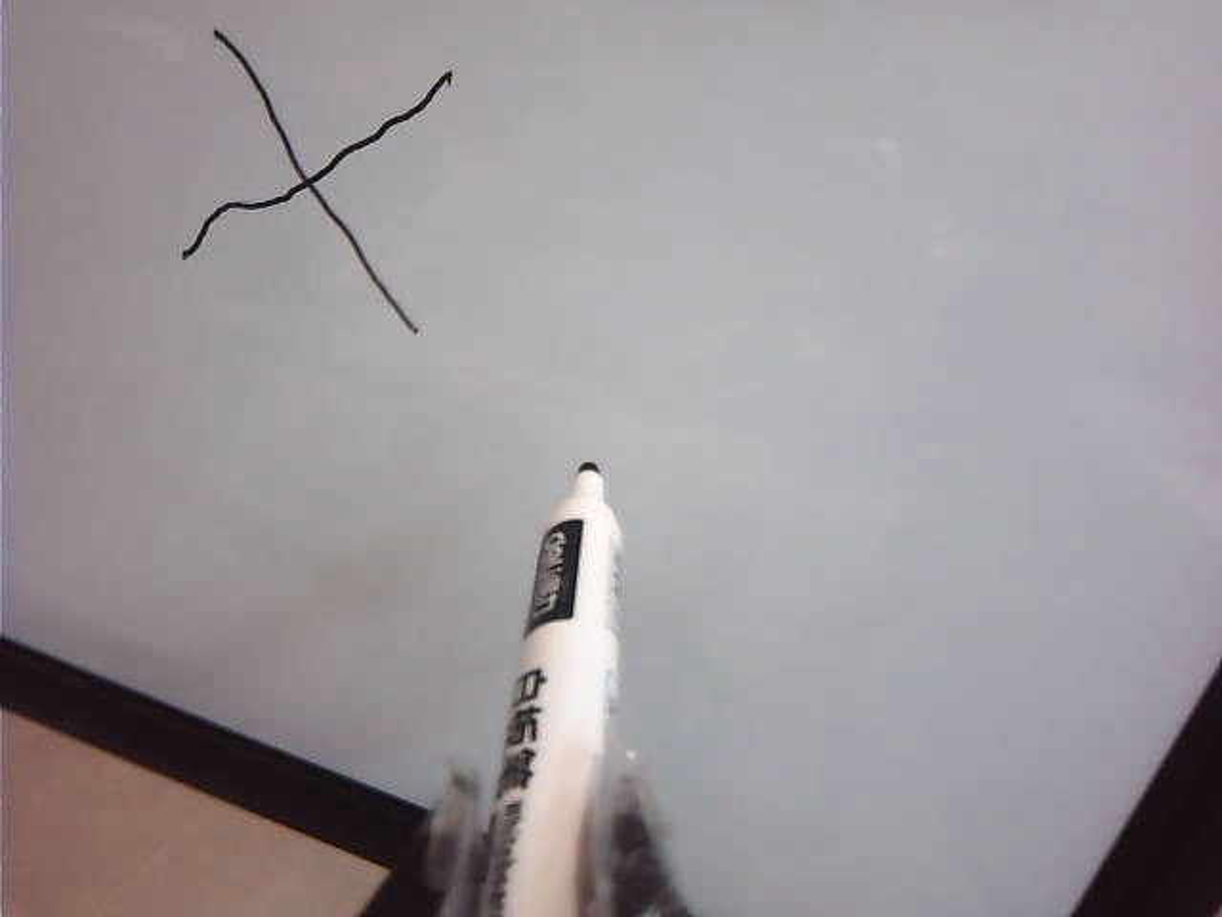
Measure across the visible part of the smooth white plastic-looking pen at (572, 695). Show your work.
Actual size ≈ 1.4 cm
Edge pixels: (513, 685), (613, 702)
Size in the image = √((613 − 513)² + (702 − 685)²) = 101 px
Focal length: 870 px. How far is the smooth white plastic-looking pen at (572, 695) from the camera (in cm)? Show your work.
Depth = focal length × actual size / size in the image = 870 × 1.4 / 101 = 12.1 cm
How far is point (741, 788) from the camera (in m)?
0.364
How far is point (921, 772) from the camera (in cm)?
34.5
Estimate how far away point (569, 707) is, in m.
0.111
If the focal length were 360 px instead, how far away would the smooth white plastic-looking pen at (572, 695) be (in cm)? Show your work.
Depth = focal length × actual size / size in the image = 360 × 1.4 / 101 = 5.0 cm
